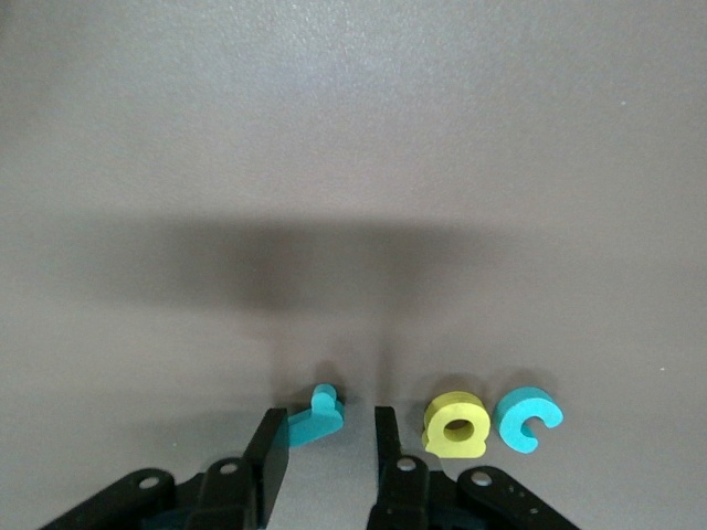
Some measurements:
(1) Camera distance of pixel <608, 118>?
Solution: 138mm
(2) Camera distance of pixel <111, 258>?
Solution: 139mm
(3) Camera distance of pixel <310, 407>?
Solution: 160mm
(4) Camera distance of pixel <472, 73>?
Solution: 131mm
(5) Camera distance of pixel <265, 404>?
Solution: 159mm
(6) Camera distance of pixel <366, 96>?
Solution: 131mm
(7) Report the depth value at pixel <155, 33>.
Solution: 122mm
